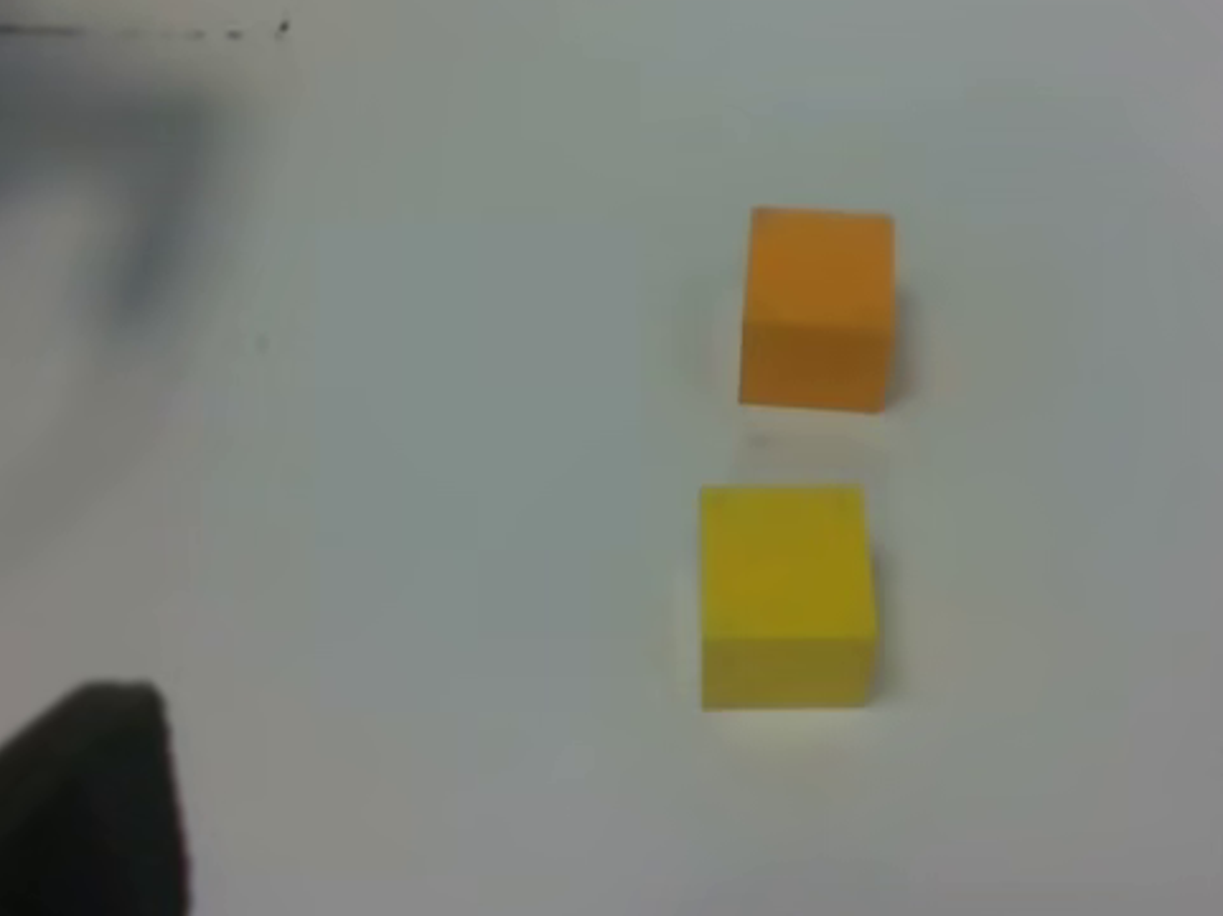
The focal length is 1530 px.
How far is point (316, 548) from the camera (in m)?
0.41
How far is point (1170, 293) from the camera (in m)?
0.44
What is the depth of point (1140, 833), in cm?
34.7
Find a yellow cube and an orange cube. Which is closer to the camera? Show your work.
Yellow cube: pixel (789, 611), depth ≈ 35.1 cm
Orange cube: pixel (819, 306), depth ≈ 40.2 cm
Comparison: 35.1 < 40.2
Closer to the camera: yellow cube
